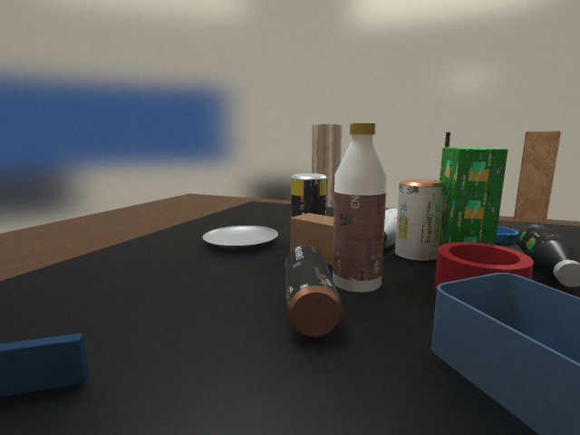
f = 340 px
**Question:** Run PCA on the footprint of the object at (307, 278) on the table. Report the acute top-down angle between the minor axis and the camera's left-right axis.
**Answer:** 1°.

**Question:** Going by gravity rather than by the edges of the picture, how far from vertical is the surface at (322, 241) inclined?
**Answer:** 0°.

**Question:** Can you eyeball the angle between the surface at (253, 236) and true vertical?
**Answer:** 88°.

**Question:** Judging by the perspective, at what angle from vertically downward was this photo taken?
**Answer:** 77°.

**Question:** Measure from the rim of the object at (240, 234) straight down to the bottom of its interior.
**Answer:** 1.1 cm.

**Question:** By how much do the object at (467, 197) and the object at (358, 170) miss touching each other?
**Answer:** 11.7 cm.

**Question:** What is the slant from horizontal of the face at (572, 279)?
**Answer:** 90°.

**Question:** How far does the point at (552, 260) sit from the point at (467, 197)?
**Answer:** 12.7 cm.

